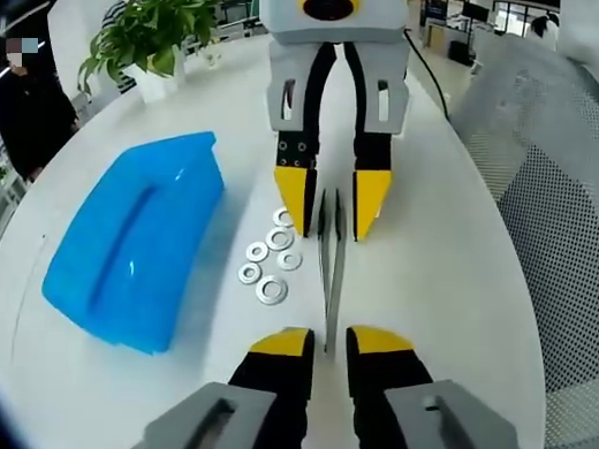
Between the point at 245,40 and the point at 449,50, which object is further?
the point at 449,50

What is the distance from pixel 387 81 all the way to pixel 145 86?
641mm

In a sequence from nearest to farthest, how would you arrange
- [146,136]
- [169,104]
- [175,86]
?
[146,136] < [169,104] < [175,86]

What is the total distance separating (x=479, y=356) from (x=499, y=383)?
0.080 ft

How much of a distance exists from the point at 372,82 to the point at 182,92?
551 mm

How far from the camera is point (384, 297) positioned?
0.13 metres

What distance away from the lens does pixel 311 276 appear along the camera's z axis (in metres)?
0.15

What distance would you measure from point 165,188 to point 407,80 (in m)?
0.43

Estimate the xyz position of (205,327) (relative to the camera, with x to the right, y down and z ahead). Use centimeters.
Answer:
(-5.9, 6.3, 13.2)

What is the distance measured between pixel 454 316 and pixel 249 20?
2028mm

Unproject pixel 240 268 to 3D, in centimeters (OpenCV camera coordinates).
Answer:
(-4.0, 2.9, 15.6)

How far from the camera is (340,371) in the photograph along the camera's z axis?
108mm

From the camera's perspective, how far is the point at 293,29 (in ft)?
0.32

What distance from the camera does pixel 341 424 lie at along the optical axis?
0.293 feet

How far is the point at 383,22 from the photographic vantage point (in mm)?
83

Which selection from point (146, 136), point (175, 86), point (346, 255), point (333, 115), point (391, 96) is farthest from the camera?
point (175, 86)

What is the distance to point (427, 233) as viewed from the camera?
0.15 metres

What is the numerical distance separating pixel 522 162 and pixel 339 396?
0.885 feet

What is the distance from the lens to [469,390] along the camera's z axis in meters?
0.08

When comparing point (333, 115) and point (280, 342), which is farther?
point (333, 115)

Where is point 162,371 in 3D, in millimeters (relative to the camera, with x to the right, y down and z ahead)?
(-89, 91, 114)

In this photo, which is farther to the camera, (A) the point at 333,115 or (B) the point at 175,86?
(B) the point at 175,86

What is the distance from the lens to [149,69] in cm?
38.8
